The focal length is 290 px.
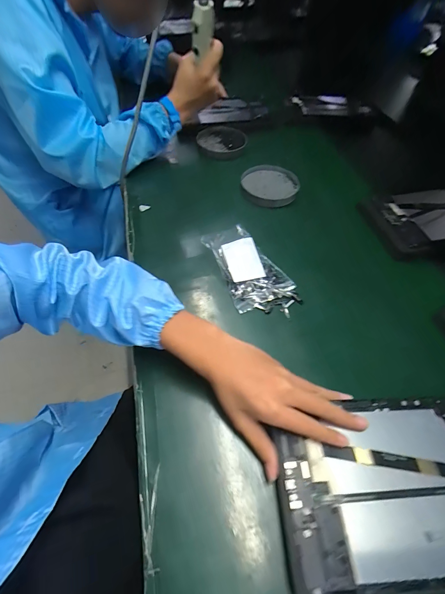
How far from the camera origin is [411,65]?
1555 millimetres

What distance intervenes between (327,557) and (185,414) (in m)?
0.18

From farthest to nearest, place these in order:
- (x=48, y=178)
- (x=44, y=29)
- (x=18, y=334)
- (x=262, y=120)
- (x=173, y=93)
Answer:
(x=18, y=334) > (x=262, y=120) > (x=48, y=178) > (x=173, y=93) > (x=44, y=29)

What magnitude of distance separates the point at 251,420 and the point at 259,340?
4.67 inches

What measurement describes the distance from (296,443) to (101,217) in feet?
2.42

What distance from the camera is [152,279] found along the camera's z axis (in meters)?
0.35

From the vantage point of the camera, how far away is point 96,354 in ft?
3.87

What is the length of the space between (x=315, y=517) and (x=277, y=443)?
65mm

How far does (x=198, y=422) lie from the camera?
32.8 cm

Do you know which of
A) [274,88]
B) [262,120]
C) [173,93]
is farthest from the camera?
[274,88]

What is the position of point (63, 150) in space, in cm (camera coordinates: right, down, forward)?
(-30.8, -28.4, 56.2)

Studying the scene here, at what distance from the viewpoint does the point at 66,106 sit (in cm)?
54.4

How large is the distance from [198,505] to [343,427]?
0.536ft

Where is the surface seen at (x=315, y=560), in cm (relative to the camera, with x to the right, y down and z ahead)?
(7.6, 21.6, 23.8)

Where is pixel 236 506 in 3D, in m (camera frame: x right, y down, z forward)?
(0.014, 0.203, 0.282)

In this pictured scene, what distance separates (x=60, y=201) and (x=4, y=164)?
15.4cm

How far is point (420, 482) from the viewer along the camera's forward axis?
0.908 ft

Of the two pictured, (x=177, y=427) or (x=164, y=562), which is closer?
(x=164, y=562)

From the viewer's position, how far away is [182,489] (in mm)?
292

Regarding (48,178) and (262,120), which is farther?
(262,120)

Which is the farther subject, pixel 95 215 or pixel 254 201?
pixel 95 215

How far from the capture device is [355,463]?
0.934 ft

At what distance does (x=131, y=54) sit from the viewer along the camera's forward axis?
2.923 ft
